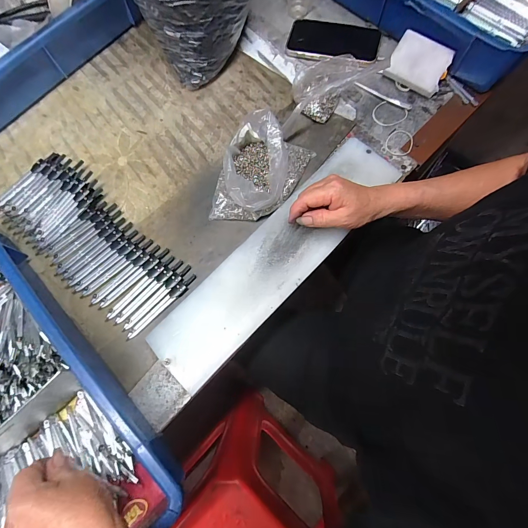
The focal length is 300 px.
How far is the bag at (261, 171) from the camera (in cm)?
41.9
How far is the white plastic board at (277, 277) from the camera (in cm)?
40.3
